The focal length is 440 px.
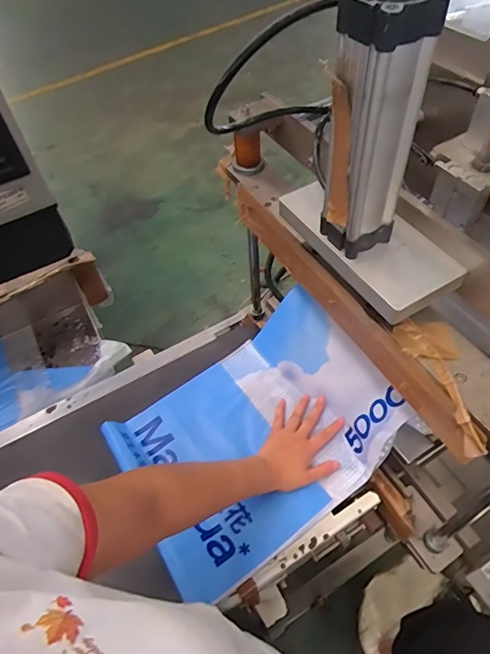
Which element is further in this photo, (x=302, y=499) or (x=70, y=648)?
(x=302, y=499)

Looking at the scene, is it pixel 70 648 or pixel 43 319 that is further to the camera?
pixel 43 319

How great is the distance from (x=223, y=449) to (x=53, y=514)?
1.278 ft

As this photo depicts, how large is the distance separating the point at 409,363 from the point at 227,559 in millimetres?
378

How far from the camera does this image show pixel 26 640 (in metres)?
0.248

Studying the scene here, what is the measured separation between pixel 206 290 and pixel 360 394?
141.8 cm

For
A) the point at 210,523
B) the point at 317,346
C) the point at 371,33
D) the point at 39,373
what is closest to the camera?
the point at 371,33

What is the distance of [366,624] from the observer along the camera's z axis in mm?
1138

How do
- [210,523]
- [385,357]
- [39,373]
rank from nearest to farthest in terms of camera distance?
[385,357]
[210,523]
[39,373]

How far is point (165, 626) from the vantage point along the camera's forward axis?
0.303 meters

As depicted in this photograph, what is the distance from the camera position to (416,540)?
754 mm

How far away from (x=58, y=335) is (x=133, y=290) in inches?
40.25

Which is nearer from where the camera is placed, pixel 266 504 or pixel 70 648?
pixel 70 648

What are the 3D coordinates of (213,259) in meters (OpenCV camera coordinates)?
(-0.157, -0.337, 2.187)

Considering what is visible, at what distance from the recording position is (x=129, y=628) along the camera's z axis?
286mm

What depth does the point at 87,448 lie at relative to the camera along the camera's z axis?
2.448 feet

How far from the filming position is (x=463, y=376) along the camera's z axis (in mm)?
467

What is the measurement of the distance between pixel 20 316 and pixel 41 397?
10.55 inches

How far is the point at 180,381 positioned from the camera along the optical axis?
79.8cm

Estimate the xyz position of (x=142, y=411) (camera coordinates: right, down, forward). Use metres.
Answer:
(-0.175, 0.143, 0.770)

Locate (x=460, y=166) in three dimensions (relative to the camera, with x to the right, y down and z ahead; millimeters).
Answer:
(273, -204, 549)

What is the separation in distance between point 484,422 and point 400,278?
0.534 ft

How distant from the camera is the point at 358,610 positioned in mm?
1180
